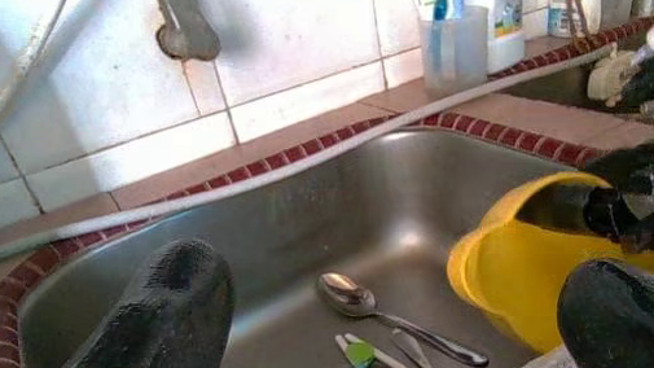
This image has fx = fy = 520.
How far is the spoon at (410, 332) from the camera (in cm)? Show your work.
Physical size ≈ 16.8 cm
Edge pixels: (319, 280), (466, 365)
Apparent size = √((466 − 319)² + (365 − 280)²) = 170 px
Distance from the camera = focal length × physical size ÷ apparent size = 520 × 16.8 ÷ 170 = 51.4 cm
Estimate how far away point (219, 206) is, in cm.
45.3
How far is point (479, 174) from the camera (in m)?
0.492
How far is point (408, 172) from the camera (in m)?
0.533
